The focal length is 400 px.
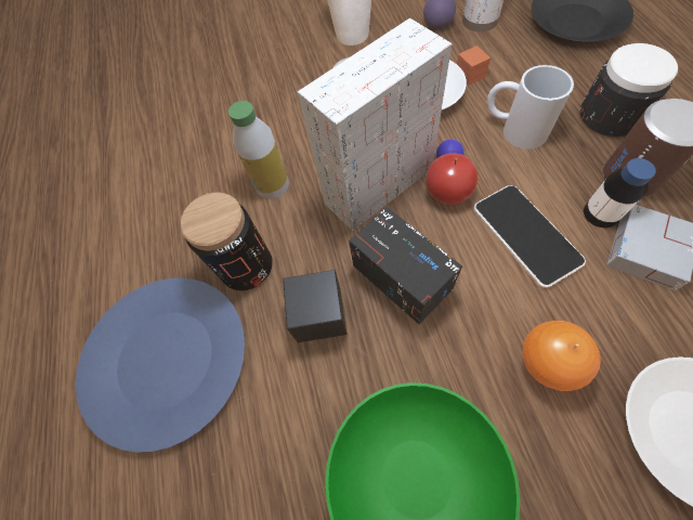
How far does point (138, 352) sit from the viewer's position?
510 millimetres

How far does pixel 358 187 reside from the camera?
0.493m

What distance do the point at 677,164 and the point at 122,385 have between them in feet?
2.392

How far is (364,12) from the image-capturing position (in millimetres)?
687

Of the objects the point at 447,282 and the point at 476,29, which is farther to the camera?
the point at 476,29

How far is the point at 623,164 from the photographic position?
0.519 meters

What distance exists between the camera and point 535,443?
0.429m

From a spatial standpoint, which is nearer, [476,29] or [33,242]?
[33,242]

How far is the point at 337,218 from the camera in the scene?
57.7 centimetres

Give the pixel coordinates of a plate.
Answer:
[159, 364]

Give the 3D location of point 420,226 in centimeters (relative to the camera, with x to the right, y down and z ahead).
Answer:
(10.4, -4.6, 55.8)

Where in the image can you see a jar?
(627, 88)

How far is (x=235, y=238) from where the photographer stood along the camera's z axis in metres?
0.438

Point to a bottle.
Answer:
[258,151]

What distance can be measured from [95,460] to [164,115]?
546 millimetres

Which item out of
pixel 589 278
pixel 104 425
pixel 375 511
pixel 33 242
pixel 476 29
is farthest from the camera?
pixel 476 29

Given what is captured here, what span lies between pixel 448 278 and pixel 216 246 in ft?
0.845

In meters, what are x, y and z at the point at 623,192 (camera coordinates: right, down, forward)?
(0.328, -0.080, 0.472)

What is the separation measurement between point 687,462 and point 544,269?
9.40 inches

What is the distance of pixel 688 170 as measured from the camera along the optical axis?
559 millimetres
